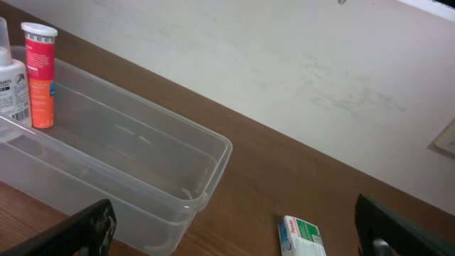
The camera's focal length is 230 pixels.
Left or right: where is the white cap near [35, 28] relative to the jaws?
left
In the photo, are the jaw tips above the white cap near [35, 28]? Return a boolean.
false
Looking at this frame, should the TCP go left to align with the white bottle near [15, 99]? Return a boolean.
true
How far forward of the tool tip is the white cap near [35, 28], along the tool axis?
approximately 22.0 cm
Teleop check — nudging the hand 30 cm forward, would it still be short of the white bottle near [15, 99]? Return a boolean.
false
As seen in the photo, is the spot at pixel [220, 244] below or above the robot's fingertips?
below
